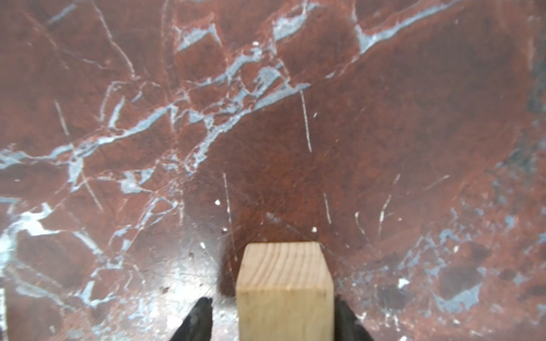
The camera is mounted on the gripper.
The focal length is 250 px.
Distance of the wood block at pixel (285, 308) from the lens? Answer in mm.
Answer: Approximately 75 millimetres.
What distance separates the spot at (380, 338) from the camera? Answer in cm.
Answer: Approximately 10.8 centimetres.
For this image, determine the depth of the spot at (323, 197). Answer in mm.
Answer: Approximately 99 millimetres.
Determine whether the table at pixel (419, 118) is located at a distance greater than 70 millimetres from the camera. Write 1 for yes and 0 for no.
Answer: 1
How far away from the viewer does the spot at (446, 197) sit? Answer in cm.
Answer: Approximately 9.9 centimetres.
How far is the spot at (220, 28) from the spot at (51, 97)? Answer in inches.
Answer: Approximately 2.8 inches.
